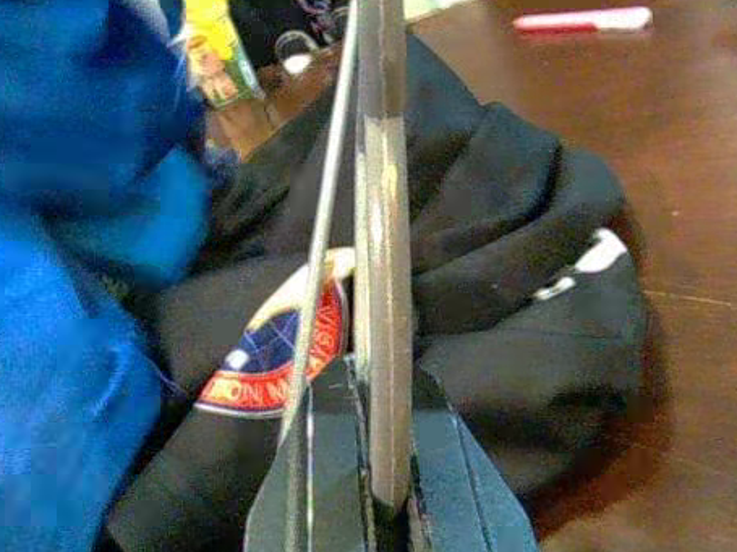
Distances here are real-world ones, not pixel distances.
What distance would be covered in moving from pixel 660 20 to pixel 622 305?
0.293 metres

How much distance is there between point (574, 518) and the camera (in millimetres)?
176

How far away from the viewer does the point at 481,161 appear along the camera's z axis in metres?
0.242

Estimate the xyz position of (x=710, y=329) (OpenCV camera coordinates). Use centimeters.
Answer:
(10.4, 1.7, 20.9)

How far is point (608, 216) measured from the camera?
0.236m

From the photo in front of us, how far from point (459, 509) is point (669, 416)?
0.455ft

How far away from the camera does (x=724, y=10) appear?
1.279 feet

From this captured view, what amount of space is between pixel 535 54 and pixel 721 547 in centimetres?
37.3

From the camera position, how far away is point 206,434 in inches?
7.19

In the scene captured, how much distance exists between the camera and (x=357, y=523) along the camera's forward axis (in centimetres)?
7.0

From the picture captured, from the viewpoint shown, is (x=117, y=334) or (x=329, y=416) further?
(x=117, y=334)

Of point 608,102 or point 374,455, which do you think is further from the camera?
point 608,102

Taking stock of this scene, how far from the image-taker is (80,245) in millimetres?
227

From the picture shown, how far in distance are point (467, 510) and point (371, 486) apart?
1.1cm

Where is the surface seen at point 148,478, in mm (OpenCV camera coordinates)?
(-63, 58, 182)

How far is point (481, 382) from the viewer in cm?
18.1

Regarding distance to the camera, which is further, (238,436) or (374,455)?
(238,436)

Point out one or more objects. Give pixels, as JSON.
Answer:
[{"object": "grey plastic hanger", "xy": [379, 198]}, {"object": "round badge", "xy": [284, 366]}]
